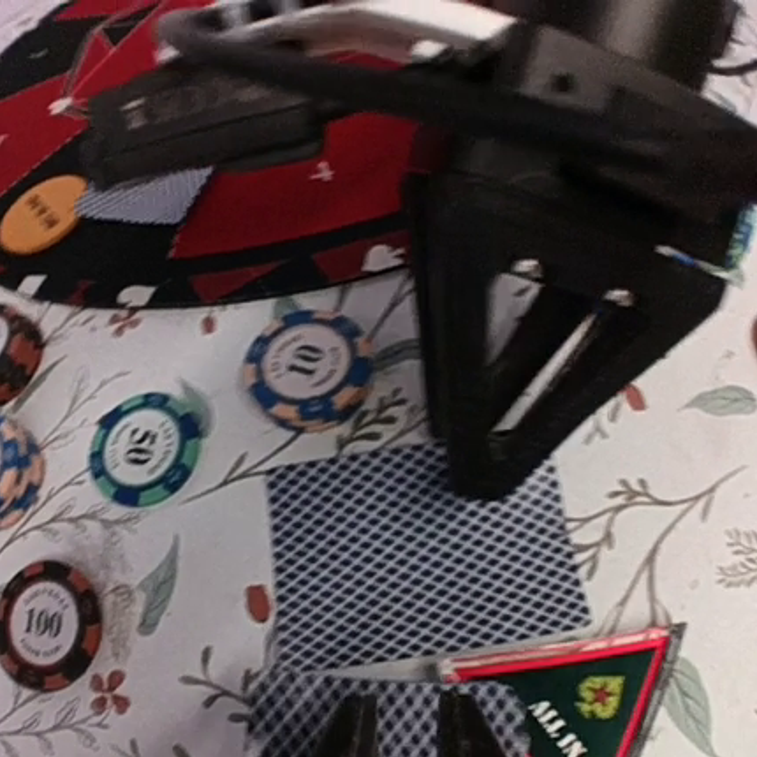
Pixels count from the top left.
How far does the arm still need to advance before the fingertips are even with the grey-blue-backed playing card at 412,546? Approx. 0.072m.
